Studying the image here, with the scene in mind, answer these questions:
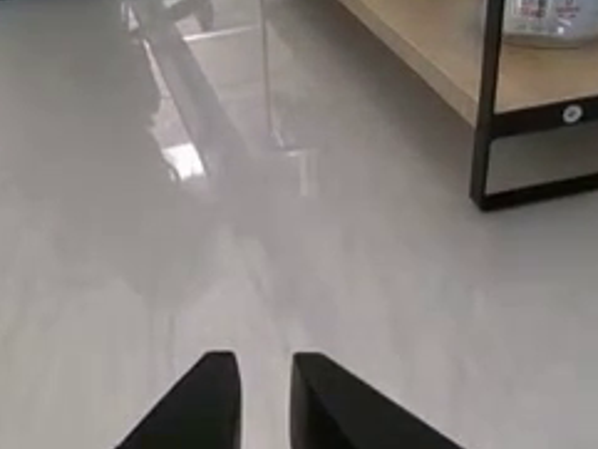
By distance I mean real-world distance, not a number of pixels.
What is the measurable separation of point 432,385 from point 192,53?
341mm

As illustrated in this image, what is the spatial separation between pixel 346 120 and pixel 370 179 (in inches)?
2.53

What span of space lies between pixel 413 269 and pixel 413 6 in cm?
17.5

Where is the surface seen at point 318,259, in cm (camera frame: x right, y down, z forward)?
(0.7, 1.5, 34.3)

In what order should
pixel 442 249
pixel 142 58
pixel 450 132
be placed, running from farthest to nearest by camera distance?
1. pixel 142 58
2. pixel 450 132
3. pixel 442 249

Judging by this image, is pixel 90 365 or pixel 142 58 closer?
pixel 90 365

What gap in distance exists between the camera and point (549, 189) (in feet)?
1.227

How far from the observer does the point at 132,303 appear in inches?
12.64

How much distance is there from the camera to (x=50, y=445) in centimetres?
25.9

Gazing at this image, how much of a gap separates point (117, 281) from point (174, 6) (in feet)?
1.185

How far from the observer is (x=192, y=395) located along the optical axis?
88 millimetres

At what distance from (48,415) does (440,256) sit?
16.9 centimetres

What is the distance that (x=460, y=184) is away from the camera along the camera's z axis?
38.9 cm

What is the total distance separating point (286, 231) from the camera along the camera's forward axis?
36.1 centimetres

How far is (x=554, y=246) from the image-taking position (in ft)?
1.132

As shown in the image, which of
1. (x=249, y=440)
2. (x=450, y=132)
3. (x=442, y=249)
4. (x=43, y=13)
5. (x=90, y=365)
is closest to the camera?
(x=249, y=440)

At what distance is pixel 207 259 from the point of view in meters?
0.346

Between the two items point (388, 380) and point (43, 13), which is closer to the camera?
point (388, 380)

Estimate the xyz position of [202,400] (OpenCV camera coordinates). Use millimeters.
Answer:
(-11, 19, 86)

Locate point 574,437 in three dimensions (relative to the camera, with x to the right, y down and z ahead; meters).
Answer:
(0.083, 0.066, 0.259)

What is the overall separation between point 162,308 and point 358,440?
0.248 meters

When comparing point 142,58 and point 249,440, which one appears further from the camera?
point 142,58

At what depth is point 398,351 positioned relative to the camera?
29.5 cm
